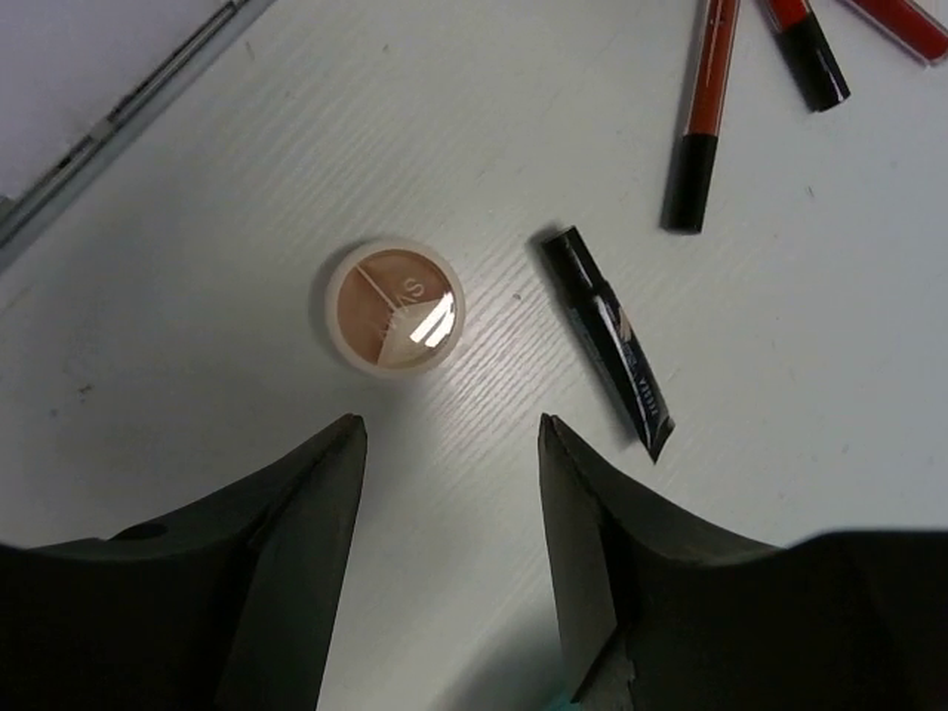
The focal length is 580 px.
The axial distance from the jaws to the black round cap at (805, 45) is 0.172 metres.
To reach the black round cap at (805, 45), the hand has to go right.
